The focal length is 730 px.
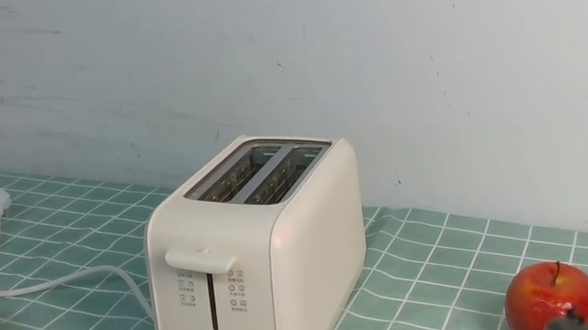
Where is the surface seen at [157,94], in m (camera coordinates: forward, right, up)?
(1.046, -0.194, 0.100)

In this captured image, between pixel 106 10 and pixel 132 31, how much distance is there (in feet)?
0.157

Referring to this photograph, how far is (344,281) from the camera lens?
702 mm

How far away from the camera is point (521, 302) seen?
628 mm

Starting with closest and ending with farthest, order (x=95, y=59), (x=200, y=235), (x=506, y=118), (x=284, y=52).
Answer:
(x=200, y=235) < (x=506, y=118) < (x=284, y=52) < (x=95, y=59)

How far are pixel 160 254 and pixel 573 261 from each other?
1.522 feet

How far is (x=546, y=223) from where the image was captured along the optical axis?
0.875 meters

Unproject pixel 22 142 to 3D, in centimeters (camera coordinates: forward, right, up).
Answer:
(120.2, -44.3, 3.7)

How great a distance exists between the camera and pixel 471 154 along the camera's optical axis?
2.894 feet

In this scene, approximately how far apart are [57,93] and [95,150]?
0.338 ft

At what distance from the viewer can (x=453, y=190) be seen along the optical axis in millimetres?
910

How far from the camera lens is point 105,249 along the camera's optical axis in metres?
0.930

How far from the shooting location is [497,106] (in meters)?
0.845

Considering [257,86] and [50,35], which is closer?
[257,86]

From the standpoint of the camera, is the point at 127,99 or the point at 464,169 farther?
the point at 127,99

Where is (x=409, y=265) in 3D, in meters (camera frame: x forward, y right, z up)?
(0.815, 0.130, -0.114)

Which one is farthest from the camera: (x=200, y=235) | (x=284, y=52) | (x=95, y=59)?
(x=95, y=59)

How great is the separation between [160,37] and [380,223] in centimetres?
39.5

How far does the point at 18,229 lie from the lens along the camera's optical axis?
3.318 ft

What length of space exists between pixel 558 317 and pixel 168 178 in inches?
25.72

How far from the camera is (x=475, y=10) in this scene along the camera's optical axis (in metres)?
0.814

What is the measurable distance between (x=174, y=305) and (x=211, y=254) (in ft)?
0.224
